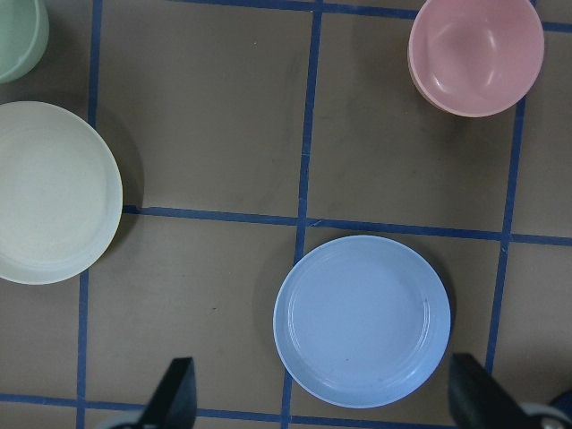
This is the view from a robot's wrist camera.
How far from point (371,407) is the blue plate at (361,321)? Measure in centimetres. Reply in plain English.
approx 9.8 centimeters

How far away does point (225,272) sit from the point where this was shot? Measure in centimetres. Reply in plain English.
The depth is 49.3 centimeters.

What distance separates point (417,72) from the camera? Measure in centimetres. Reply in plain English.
Point (417,72) sits about 43.5 centimeters away.

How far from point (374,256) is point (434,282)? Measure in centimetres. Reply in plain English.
roughly 7.3 centimeters

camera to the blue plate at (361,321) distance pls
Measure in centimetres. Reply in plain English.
The camera is 49.3 centimeters from the blue plate at (361,321).

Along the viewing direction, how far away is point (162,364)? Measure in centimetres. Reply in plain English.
Depth: 50.2 centimeters.

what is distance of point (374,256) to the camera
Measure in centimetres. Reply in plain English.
About 48.3 centimeters from the camera.

